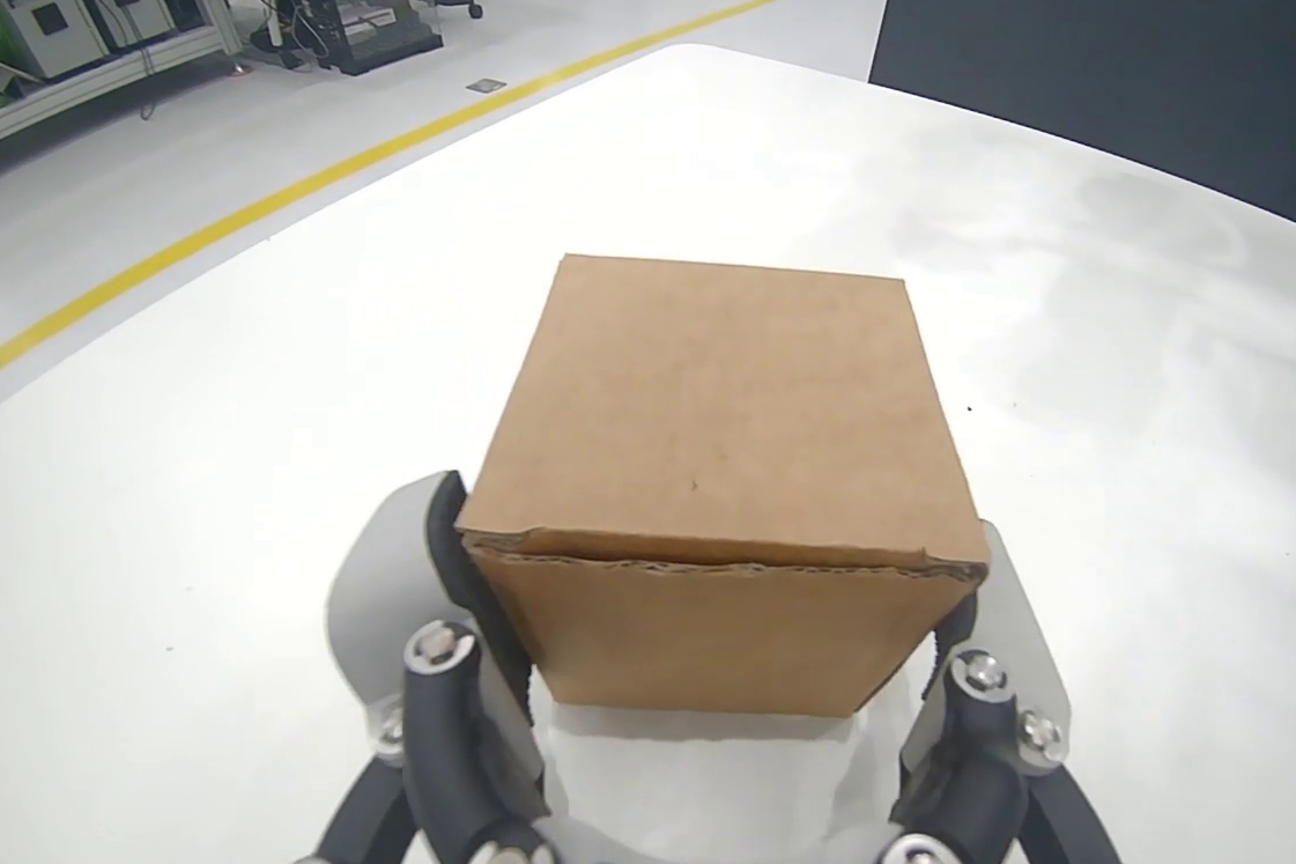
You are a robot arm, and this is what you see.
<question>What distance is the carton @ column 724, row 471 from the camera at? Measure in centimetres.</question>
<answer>~9.5 cm.</answer>
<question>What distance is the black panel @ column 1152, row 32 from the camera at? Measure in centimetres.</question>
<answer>~67.8 cm.</answer>
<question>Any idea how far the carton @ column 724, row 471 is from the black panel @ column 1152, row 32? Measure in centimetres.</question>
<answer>~104.8 cm.</answer>
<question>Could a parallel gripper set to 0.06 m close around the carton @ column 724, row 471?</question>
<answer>No.</answer>
